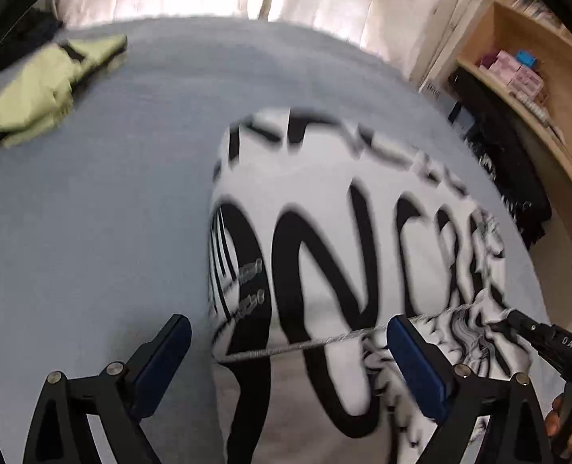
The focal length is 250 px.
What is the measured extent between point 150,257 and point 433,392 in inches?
6.71

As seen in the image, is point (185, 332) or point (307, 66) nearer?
point (185, 332)

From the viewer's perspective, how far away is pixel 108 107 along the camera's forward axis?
225mm

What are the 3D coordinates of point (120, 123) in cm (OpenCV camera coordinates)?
(-18.4, -12.6, 21.3)

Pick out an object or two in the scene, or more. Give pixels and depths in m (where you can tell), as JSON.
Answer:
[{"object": "grey-blue bed", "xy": [87, 226], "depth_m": 0.144}, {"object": "folded yellow-green garment", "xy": [46, 86]}]

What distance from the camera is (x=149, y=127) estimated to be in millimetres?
219

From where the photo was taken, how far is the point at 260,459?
75mm

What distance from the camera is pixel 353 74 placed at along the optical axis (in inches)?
20.10

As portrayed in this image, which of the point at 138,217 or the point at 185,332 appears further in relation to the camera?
the point at 138,217

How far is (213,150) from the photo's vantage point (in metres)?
0.221

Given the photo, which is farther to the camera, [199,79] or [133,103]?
[199,79]

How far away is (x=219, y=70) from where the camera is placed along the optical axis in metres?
0.334

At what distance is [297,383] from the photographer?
99 mm

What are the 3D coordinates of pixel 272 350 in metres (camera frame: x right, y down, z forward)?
(-0.006, 0.055, 0.106)

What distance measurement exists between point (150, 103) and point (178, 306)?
0.254 m

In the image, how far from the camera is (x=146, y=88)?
0.263 meters

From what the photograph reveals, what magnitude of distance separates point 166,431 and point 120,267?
108 mm
